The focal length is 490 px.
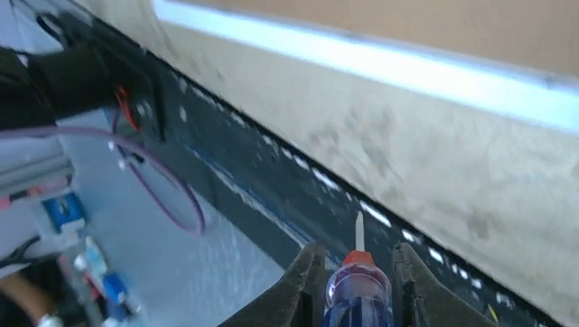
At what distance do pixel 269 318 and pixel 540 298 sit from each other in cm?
17.4

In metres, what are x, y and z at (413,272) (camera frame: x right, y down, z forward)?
(0.028, 0.025, 0.108)

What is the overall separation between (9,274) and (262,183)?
957mm

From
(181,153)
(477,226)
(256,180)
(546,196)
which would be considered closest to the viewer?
(546,196)

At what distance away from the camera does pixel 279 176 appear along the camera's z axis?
13.94 inches

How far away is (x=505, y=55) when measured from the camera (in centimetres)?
17.7

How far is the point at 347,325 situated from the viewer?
115 mm

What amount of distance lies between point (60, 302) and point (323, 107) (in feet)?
5.489

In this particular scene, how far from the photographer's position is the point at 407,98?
0.751 feet

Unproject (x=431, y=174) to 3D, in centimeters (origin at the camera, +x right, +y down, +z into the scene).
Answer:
(7.0, 0.5, 23.6)

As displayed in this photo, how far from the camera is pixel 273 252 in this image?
39.8 cm

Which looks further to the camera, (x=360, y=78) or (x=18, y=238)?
(x=18, y=238)

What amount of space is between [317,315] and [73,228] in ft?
2.919

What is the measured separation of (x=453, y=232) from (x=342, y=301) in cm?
13.2

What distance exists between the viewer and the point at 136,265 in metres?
0.778

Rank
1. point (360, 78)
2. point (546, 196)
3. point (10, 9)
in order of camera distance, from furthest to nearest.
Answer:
point (10, 9), point (360, 78), point (546, 196)

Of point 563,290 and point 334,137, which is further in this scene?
point 334,137

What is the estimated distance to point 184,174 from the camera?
1.584 feet

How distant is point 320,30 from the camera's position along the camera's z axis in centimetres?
25.5

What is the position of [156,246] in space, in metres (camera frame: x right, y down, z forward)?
(-0.168, 0.108, 0.654)

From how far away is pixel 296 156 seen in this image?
329 mm

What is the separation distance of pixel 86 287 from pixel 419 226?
5.125ft

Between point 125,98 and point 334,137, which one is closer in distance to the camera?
point 334,137
